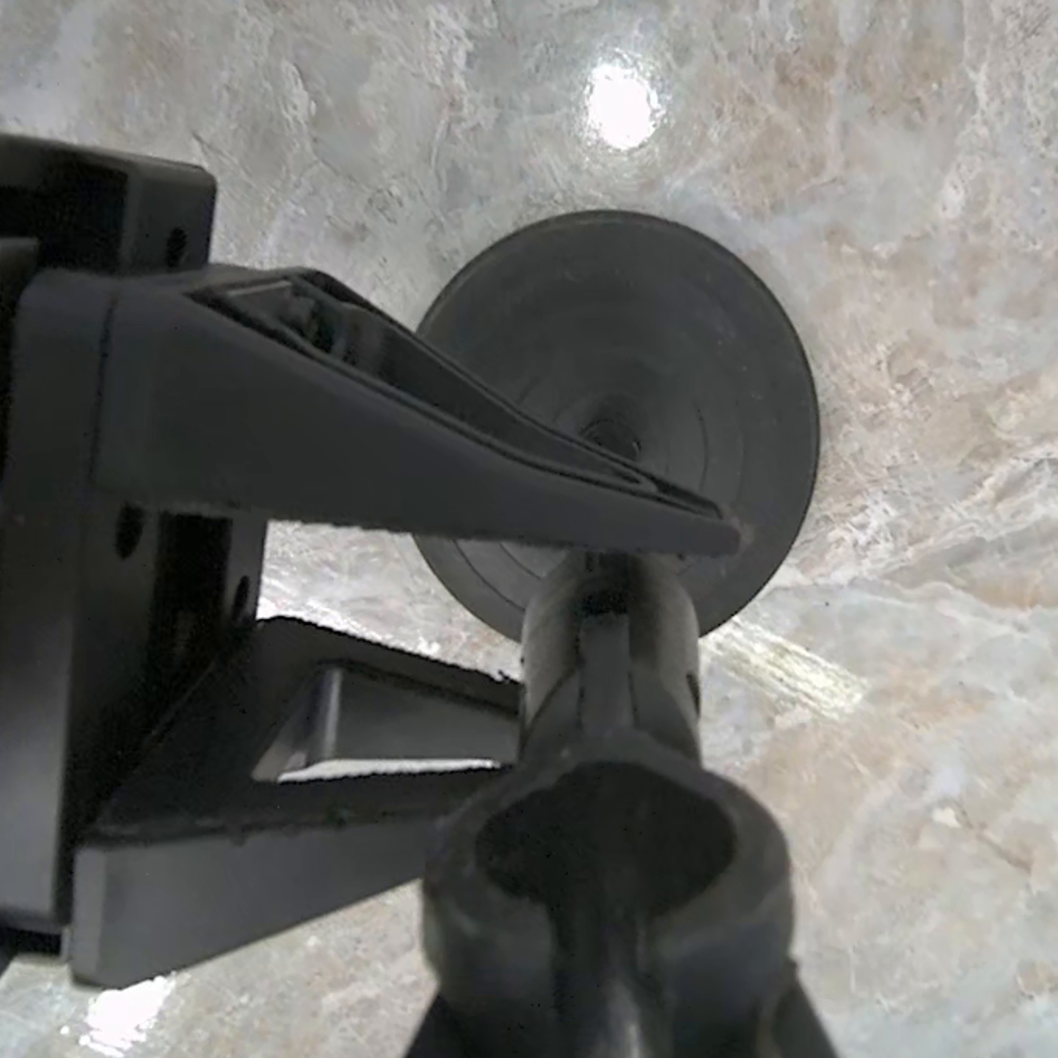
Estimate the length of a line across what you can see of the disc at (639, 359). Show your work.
Real size ≈ 10.7 cm
Opposite edges: (517, 231), (800, 527)
Apparent size = √((800 − 517)² + (527 − 231)²) = 410 px
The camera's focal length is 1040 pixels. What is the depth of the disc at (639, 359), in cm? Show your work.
Depth = focal length × real size / apparent size = 1040 × 10.7 / 410 = 27.1 cm
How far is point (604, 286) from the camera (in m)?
0.28
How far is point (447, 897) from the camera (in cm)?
8.1
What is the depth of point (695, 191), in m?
0.28
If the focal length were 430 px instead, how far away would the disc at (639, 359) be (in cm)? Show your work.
Depth = focal length × real size / apparent size = 430 × 10.7 / 410 = 11.2 cm
